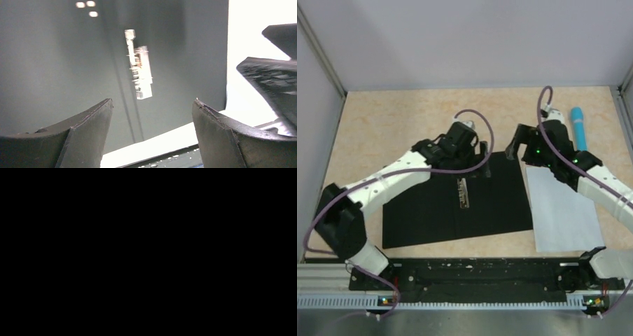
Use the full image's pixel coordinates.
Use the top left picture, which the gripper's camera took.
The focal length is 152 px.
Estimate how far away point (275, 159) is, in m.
0.052
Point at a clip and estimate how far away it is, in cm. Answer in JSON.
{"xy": [140, 70], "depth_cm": 29.0}
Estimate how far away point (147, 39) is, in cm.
27.8
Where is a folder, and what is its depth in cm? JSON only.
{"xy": [53, 70], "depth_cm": 24.1}
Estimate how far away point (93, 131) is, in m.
0.103
